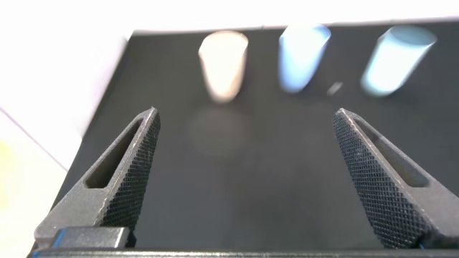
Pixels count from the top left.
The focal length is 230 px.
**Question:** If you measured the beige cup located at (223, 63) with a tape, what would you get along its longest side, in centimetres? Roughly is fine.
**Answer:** 13 cm.

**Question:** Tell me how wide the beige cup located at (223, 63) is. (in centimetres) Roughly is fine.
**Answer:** 8 cm.

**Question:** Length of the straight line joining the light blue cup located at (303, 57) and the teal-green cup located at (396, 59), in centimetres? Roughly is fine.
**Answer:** 16 cm.

